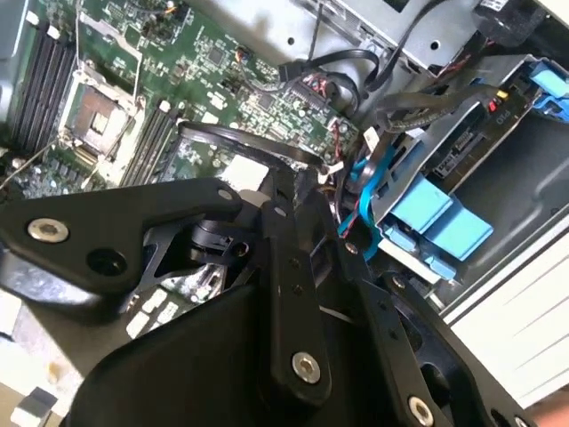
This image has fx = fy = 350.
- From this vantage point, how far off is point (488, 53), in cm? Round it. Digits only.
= 20
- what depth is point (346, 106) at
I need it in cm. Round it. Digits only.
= 31
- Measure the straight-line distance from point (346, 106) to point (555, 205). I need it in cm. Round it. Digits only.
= 18
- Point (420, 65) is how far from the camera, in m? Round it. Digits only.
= 0.22
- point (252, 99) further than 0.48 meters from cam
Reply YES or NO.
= NO
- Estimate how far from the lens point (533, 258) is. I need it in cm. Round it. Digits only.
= 19
